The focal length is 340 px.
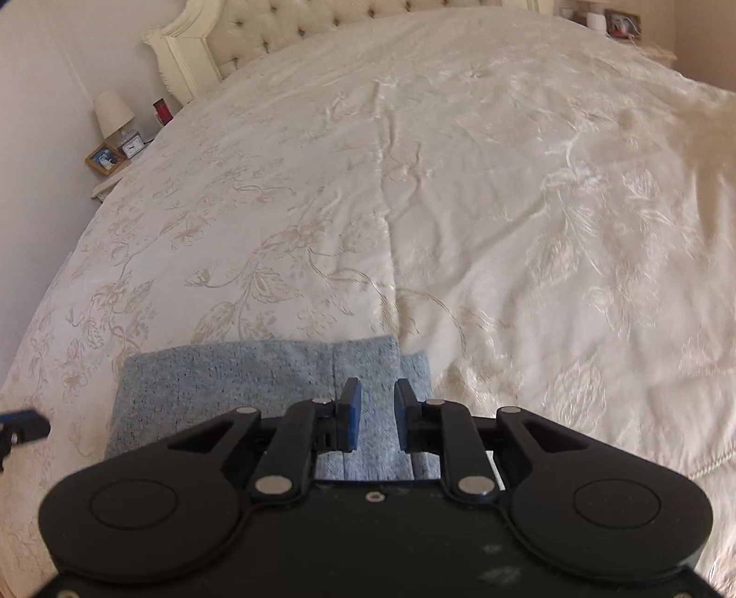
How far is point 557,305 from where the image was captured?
0.253 metres

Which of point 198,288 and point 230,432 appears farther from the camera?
point 198,288

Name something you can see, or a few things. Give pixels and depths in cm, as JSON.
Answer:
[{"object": "tufted cream headboard", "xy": [321, 26], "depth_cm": 116.1}]

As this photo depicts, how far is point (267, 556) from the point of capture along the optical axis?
39 mm

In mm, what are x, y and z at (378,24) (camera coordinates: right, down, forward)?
(34, -1082, 1027)

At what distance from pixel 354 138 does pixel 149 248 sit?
15.44 inches

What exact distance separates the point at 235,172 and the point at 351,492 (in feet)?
2.076

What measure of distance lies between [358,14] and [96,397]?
1.625 metres

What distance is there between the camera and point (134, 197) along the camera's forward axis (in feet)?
2.368

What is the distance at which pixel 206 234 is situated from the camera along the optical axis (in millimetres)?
455

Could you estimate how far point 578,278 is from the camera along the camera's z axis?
0.853 feet

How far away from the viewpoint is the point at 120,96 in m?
1.269

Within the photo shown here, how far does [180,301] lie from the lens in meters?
0.375

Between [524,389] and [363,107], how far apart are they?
0.625 m

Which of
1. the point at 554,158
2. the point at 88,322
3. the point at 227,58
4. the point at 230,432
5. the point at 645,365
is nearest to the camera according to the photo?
the point at 230,432

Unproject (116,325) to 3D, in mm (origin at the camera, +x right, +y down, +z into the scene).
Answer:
(-357, 36, 390)

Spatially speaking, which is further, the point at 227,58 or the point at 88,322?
the point at 227,58

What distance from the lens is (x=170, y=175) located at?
718 mm
